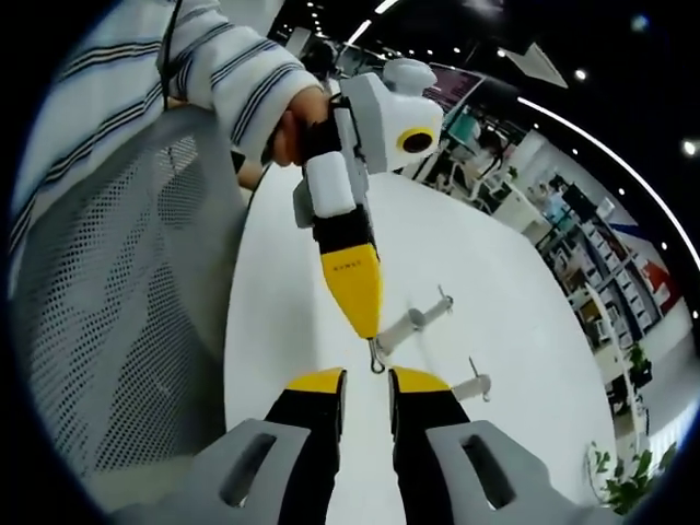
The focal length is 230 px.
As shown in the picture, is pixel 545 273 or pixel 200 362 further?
pixel 545 273

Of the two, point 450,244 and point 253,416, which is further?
point 450,244

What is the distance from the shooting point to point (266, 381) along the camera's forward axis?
16.8 centimetres

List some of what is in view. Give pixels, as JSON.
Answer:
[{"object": "thin silver wire cotter pin", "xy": [375, 360]}]

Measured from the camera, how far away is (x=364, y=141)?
0.141 metres

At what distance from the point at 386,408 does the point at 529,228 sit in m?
3.899

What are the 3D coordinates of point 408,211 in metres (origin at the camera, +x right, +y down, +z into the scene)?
(0.101, -0.119, 0.482)

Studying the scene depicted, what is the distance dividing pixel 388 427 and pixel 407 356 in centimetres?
8.5

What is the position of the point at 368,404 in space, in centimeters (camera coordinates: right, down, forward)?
(0.6, 12.8, 19.0)

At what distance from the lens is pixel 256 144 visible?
152mm

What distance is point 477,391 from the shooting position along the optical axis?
0.179 meters

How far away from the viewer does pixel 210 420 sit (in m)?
0.131

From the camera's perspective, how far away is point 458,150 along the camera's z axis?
2.046 m

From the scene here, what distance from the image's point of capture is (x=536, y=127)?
3637 mm

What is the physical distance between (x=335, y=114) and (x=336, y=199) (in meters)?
0.056

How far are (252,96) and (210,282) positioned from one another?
0.585ft

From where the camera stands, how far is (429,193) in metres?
0.628

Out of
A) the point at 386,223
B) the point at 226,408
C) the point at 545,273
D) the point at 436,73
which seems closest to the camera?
the point at 226,408
